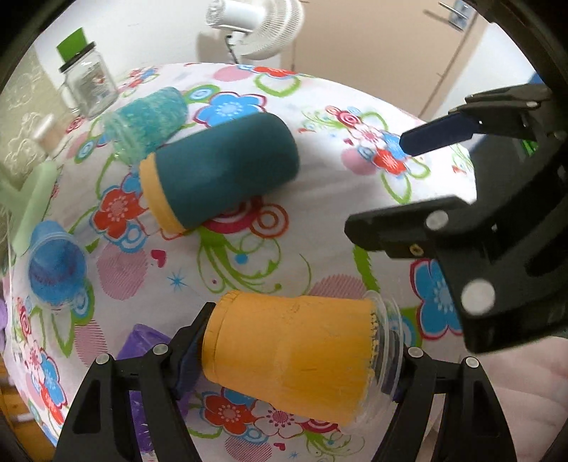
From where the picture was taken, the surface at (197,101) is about twenty-one centimetres away.
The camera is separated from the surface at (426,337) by fifteen centimetres.
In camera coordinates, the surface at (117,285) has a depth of fifteen centimetres.
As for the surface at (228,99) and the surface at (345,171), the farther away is the surface at (228,99).
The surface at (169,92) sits sixteen centimetres from the camera.
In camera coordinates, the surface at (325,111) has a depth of twenty-one centimetres.
